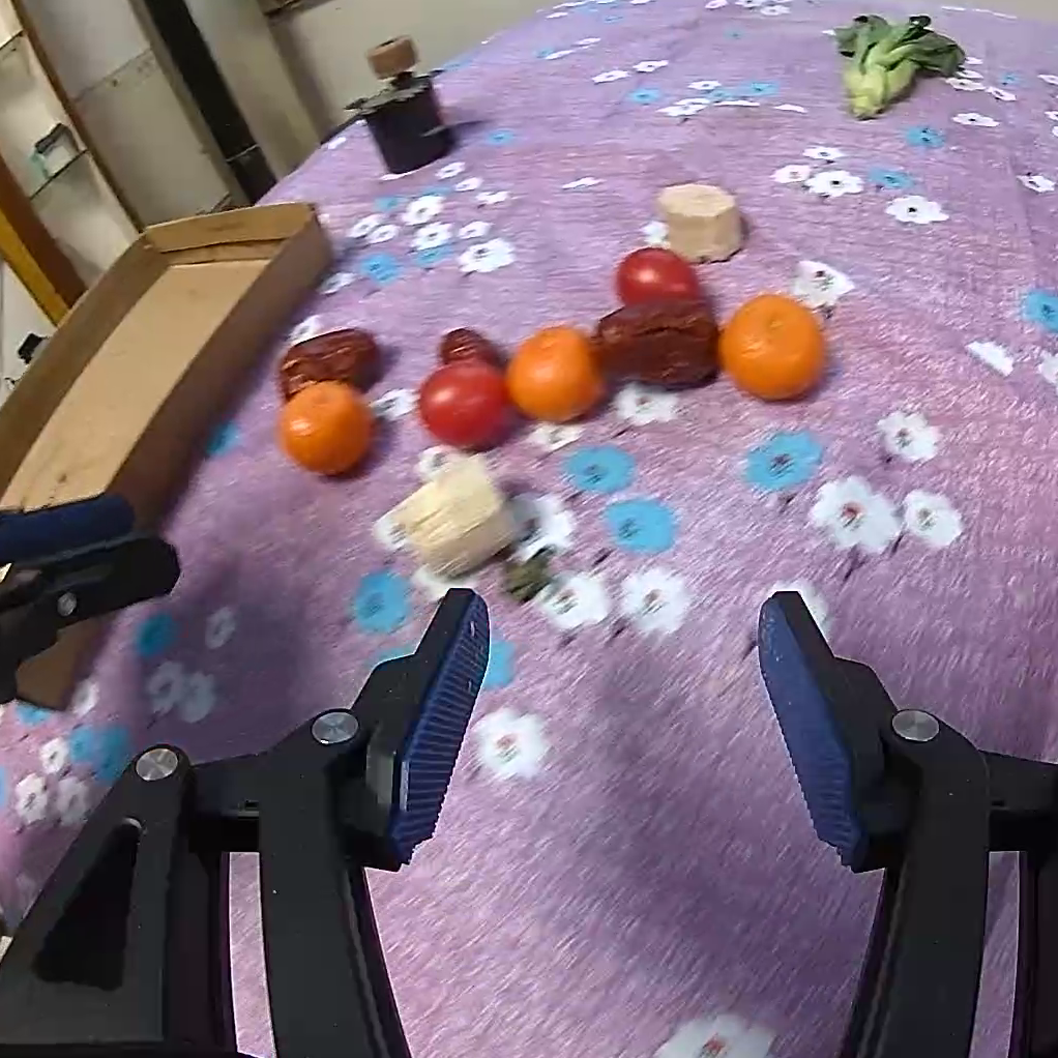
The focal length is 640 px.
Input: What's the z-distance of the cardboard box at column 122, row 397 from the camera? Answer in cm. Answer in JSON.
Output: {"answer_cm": 29.8}
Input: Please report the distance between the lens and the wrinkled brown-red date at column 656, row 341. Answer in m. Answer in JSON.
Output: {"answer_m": 0.200}
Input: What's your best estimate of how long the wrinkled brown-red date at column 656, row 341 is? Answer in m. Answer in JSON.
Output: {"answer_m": 0.040}
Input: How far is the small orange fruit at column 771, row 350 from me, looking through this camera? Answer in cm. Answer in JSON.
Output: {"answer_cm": 18.9}
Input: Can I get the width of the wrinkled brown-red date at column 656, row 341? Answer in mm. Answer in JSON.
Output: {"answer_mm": 27}
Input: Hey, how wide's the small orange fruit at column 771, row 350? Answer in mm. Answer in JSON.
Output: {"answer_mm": 33}
